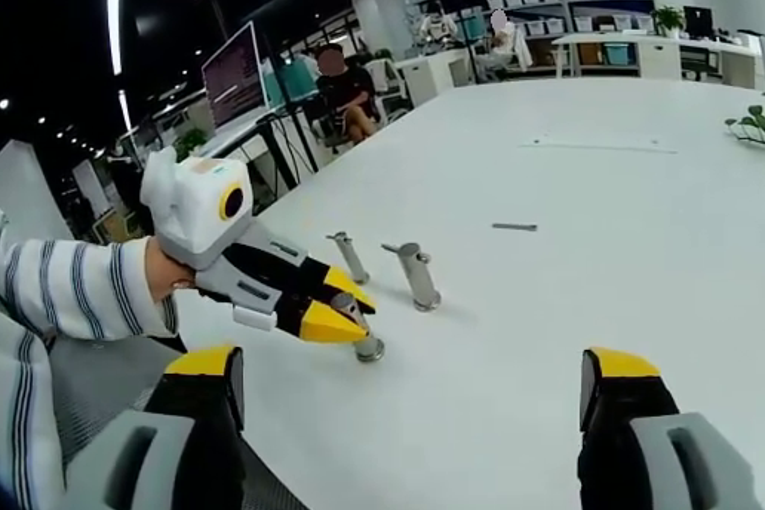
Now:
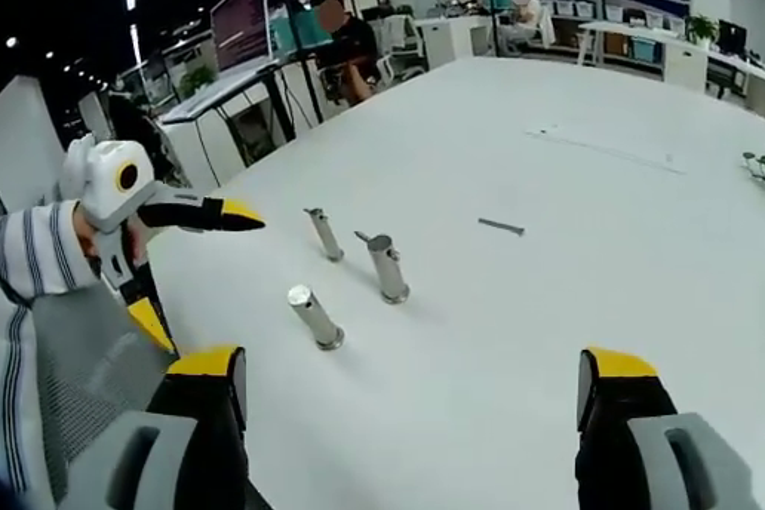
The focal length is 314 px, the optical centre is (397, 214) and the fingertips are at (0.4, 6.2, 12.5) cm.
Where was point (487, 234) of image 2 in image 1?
[503, 235]
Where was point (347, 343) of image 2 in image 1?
[387, 353]
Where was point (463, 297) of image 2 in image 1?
[491, 293]
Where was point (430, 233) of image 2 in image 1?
[450, 243]
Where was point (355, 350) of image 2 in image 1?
[394, 360]
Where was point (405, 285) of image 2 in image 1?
[436, 292]
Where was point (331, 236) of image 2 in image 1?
[356, 259]
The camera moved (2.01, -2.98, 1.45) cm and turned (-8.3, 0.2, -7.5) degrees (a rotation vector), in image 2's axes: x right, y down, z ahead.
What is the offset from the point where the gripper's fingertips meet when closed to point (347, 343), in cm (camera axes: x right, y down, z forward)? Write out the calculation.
In image 1: (387, 353)
Lens distortion: small
Without the rotation = (387, 353) rotated by (8.3, -0.2, 7.5) degrees = (372, 299)
Parallax in y = 299 − 343 = -44 px
Pixels from centre = 299 − 214 = 85 px
Depth = (focal length × move down − pixels from centre × move ahead) / parallax = (314 × (-2.98) − 85 × 1.45) / (-44) = (-935.72 − 123.25) / (-44) = -1058.97 / (-44) = 24.1 cm
Right of the camera ≈ -4.1 cm
Down from the camera ≈ 10.6 cm
From the fingertips = (right, down, depth) − fingertips = (-4.1, 10.6, 24.1) − (0.4, 6.2, 12.5) = (-4.5, 4.4, 11.6) cm
Is that point where the fingertips would close? no
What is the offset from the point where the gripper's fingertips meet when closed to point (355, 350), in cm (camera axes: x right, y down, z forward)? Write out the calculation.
In image 1: (394, 360)
Lens distortion: small
Without the rotation = (394, 360) rotated by (8.3, -0.2, 7.5) degrees = (378, 306)
Parallax in y = 306 − 350 = -44 px
Pixels from centre = 306 − 214 = 92 px
Depth = (focal length × move down − pixels from centre × move ahead) / parallax = (314 × (-2.98) − 92 × 1.45) / (-44) = (-935.72 − 133.4) / (-44) = -1069.12 / (-44) = 24.3 cm
Right of the camera ≈ -3.5 cm
Down from the camera ≈ 11.4 cm
From the fingertips = (right, down, depth) − fingertips = (-3.5, 11.4, 24.3) − (0.4, 6.2, 12.5) = (-3.9, 5.2, 11.8) cm
Is that point where the fingertips would close? no
